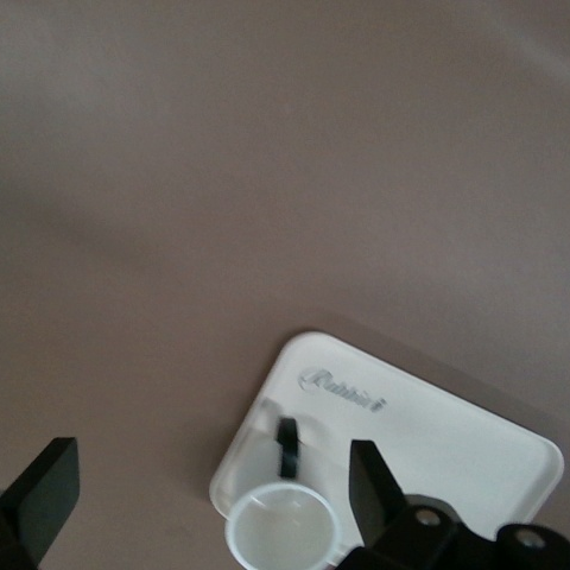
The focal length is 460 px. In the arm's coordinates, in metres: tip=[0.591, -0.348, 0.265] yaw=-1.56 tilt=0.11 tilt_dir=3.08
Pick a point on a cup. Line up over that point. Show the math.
Cup: at (282, 525)
Spot straight below the gripper: (233, 299)
Offset right in the picture: about 0.042 m
Offset up in the picture: about -0.207 m
Picture right, in the arm's axes = (cos(yaw), sin(yaw)) = (cos(-1.56), sin(-1.56)) = (0.011, -1.000)
Picture up, in the arm's axes = (-sin(yaw), cos(yaw)) = (1.000, 0.011)
Move = offset right * picture right + offset up * picture up = 0.042 * (0.011, -1.000) + (-0.207) * (1.000, 0.011) = (-0.207, -0.044) m
Target = tip + move = (0.591, -0.348) + (-0.207, -0.044) = (0.384, -0.392) m
Length of the move = sqrt((-0.207)^2 + (-0.044)^2) = 0.212 m
Already lined up (within 0.02 m)? 0.212 >= 0.02, so no
